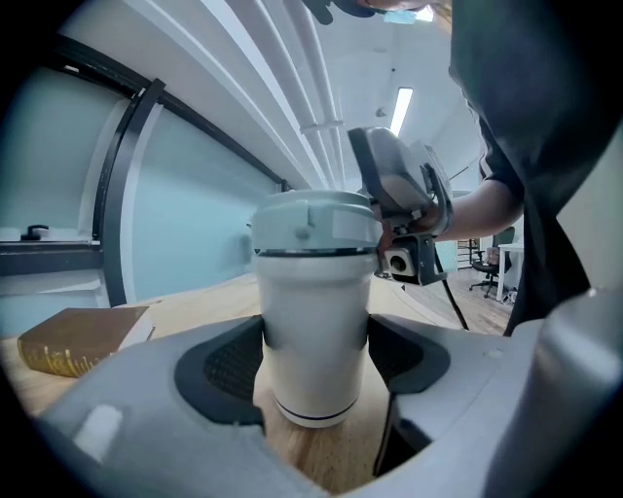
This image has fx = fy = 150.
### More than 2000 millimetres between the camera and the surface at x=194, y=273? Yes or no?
No

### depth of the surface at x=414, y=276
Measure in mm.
136 millimetres

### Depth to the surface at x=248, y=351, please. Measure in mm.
67 millimetres

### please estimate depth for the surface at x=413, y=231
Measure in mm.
145 millimetres

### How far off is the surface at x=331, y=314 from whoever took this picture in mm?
72 millimetres

